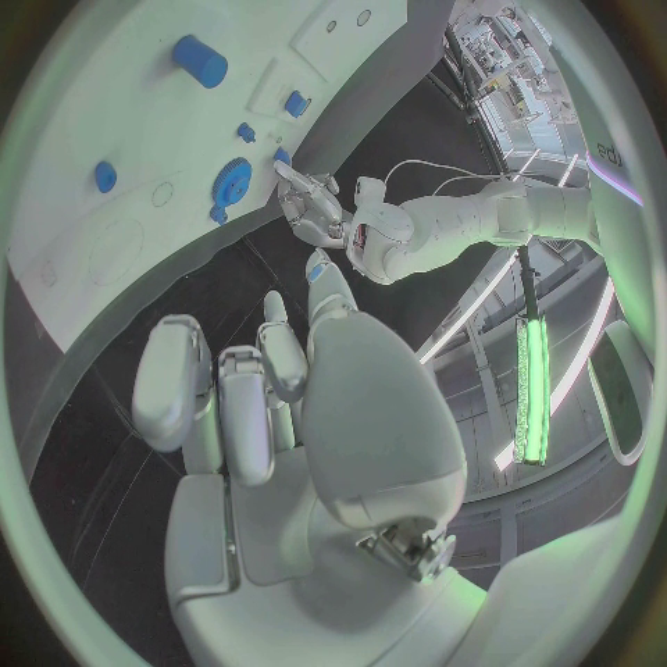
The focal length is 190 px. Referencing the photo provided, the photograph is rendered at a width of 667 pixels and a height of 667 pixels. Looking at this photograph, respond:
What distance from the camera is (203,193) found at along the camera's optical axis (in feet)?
0.56

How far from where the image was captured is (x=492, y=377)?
1.79 metres

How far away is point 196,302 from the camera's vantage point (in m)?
0.64

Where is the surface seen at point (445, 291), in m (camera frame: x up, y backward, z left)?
(0.233, -1.133, -0.812)

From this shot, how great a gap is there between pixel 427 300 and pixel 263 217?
1.10 metres

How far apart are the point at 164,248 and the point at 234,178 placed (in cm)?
11.0

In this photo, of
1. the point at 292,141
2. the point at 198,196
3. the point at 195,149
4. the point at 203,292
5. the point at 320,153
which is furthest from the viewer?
the point at 203,292

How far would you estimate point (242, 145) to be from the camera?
166 millimetres

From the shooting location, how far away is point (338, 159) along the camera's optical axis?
52.7cm

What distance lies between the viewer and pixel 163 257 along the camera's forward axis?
0.18 m

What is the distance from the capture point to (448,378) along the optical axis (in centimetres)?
248.0

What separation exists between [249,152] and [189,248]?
0.14 meters

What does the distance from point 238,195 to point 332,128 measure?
0.26m

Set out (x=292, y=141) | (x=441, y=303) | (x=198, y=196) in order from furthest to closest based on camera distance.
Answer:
(x=441, y=303) → (x=292, y=141) → (x=198, y=196)

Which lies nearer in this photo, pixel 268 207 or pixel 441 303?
pixel 268 207

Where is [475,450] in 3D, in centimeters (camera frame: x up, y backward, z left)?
(-138.6, -203.4, -217.8)

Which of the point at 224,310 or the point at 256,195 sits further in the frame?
the point at 224,310

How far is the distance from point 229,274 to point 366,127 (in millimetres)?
719

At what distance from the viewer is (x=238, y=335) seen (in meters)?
0.77

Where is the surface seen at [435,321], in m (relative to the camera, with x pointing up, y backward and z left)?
(0.066, -1.202, -0.766)

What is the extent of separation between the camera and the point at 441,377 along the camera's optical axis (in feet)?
8.37

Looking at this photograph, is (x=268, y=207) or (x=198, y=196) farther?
(x=268, y=207)

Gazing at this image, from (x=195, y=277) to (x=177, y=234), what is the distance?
58.5cm
